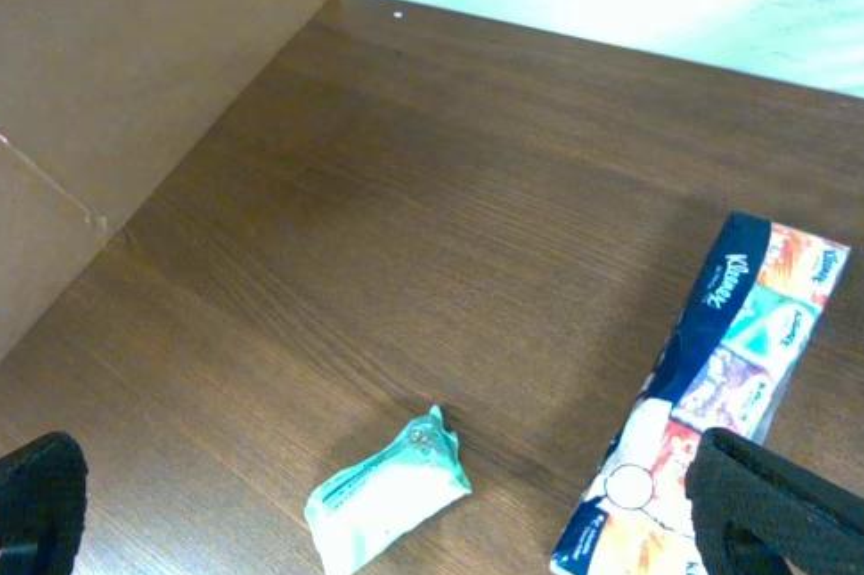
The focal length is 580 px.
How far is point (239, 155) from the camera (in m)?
0.624
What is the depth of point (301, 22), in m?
0.710
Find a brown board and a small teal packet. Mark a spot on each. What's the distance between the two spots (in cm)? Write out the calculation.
Brown board: at (34, 134), depth ≈ 49.5 cm
Small teal packet: at (392, 490), depth ≈ 36.6 cm
Offset across the image ≈ 40.3 cm
Depth offset = 49.5 − 36.6 = 12.9 cm
Distance = √(offset across the image² + depth offset²) = √(40.3² + 12.9²) = 42.3 cm
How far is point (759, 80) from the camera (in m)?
0.516
